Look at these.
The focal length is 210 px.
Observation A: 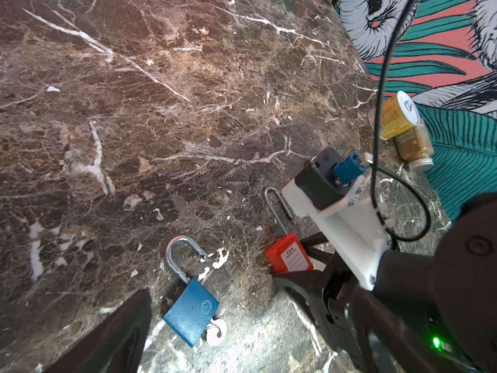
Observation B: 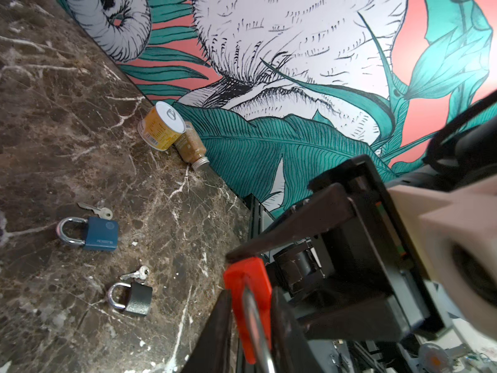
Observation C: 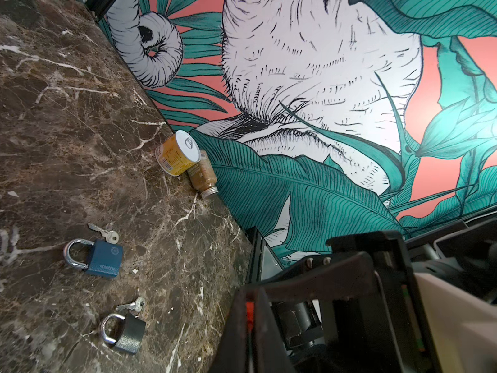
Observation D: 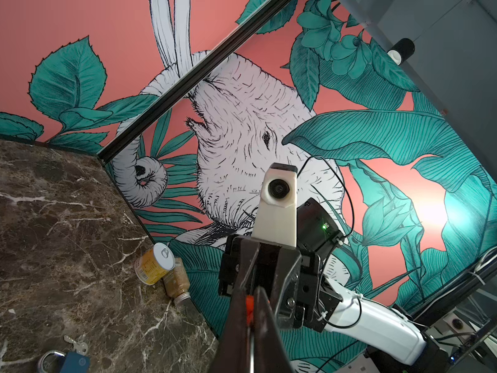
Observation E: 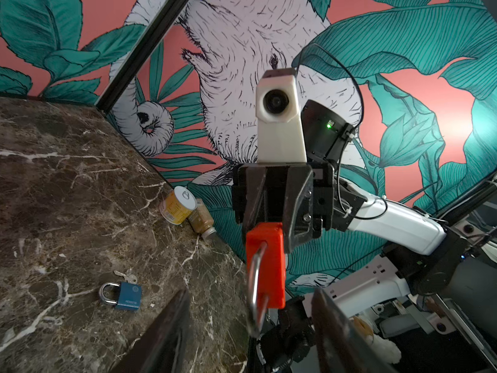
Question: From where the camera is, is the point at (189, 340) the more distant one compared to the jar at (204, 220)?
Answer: Nope.

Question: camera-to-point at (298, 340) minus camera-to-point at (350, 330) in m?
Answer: 0.338 m.

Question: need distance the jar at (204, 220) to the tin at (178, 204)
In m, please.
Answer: 0.091 m.

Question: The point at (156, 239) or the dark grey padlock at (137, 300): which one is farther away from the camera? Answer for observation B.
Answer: The point at (156, 239).

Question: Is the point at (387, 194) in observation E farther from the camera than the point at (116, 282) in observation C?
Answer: Yep.

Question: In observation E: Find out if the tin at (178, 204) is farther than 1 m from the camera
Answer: Nope.

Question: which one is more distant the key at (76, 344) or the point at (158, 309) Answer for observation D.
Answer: The point at (158, 309).

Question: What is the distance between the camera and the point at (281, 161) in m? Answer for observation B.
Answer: 0.662 m.

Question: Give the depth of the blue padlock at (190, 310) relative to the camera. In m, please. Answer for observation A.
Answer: 0.180 m.

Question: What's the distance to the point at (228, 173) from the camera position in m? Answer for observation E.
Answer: 0.718 m.

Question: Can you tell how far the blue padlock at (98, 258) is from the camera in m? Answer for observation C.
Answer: 0.253 m.

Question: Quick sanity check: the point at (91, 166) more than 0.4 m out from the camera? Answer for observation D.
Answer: Yep.

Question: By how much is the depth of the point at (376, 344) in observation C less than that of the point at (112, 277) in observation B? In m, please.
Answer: 0.141 m.

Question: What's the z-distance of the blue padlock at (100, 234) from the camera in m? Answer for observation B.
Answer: 0.257 m.

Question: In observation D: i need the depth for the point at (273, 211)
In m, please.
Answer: 0.225 m.

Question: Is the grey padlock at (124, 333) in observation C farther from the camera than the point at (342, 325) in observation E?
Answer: Yep.

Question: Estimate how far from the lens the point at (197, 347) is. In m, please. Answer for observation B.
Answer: 0.064 m.

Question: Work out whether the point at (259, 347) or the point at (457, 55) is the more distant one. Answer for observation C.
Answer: The point at (457, 55).

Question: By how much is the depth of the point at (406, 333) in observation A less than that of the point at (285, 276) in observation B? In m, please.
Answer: 0.322 m.

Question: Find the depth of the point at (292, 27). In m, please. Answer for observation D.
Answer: 0.703 m.

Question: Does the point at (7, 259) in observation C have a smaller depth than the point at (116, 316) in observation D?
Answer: Yep.

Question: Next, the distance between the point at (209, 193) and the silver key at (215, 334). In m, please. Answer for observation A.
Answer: 0.126 m.

